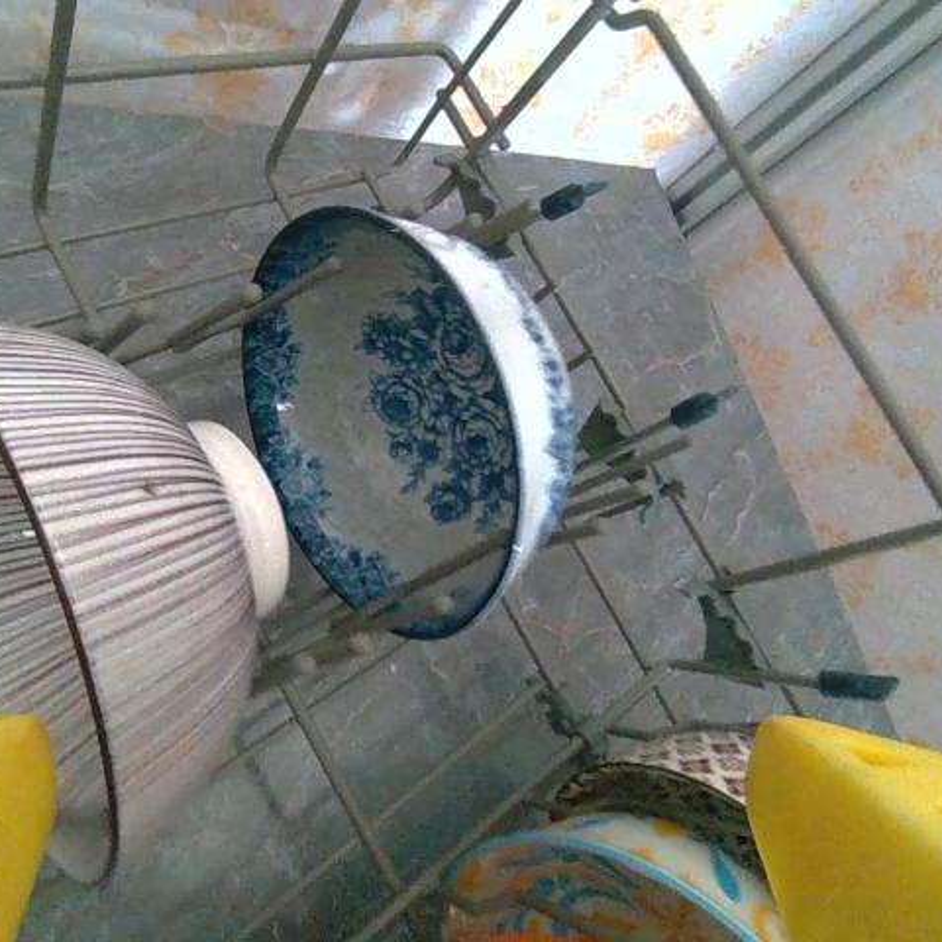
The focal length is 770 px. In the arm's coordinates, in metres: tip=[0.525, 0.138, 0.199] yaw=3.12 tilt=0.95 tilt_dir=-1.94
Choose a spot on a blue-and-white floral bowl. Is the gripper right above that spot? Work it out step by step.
Blue-and-white floral bowl: at (405, 413)
Going straight down, the gripper lands at: (161, 784)
Offset right in the picture ≈ 0.050 m
Offset up in the picture ≈ 0.107 m
Picture right, in the arm's axes = (cos(yaw), sin(yaw)) = (cos(3.12), sin(3.12)) = (-1.000, 0.022)
Picture up, in the arm's axes = (-sin(yaw), cos(yaw)) = (-0.022, -1.000)
Move = offset right × picture right + offset up × picture up = 0.050 × (-1.000, 0.022) + 0.107 × (-0.022, -1.000) = (-0.052, -0.106) m
New position = tip + move = (0.525, 0.138) + (-0.052, -0.106) = (0.473, 0.032) m
Distance to move = √((-0.052)² + (-0.106)²) = 0.118 m
Lined up (within 0.02 m)? 0.118 ≥ 0.02, so no
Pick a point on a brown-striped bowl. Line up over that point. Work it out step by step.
Brown-striped bowl: at (63, 570)
Going straight down, the gripper lands at: (161, 784)
Offset right in the picture ≈ -0.042 m
Offset up in the picture ≈ 0.024 m
Picture right, in the arm's axes = (cos(yaw), sin(yaw)) = (cos(3.12), sin(3.12)) = (-1.000, 0.022)
Picture up, in the arm's axes = (-sin(yaw), cos(yaw)) = (-0.022, -1.000)
Move = offset right × picture right + offset up × picture up = -0.042 × (-1.000, 0.022) + 0.024 × (-0.022, -1.000) = (0.041, -0.025) m
New position = tip + move = (0.525, 0.138) + (0.041, -0.025) = (0.566, 0.113) m
Distance to move = √(0.041² + (-0.025)²) = 0.048 m
Lined up before moving (within 0.02 m)? 0.048 ≥ 0.02, so no
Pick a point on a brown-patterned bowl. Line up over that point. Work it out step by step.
Brown-patterned bowl: at (699, 762)
Going straight down, the gripper lands at: (161, 784)
Offset right in the picture ≈ 0.126 m
Offset up in the picture ≈ 0.005 m
Picture right, in the arm's axes = (cos(yaw), sin(yaw)) = (cos(3.12), sin(3.12)) = (-1.000, 0.022)
Picture up, in the arm's axes = (-sin(yaw), cos(yaw)) = (-0.022, -1.000)
Move = offset right × picture right + offset up × picture up = 0.126 × (-1.000, 0.022) + 0.005 × (-0.022, -1.000) = (-0.126, -0.002) m
New position = tip + move = (0.525, 0.138) + (-0.126, -0.002) = (0.399, 0.136) m
Distance to move = √((-0.126)² + (-0.002)²) = 0.126 m
Lined up before moving (within 0.02 m)? 0.126 ≥ 0.02, so no
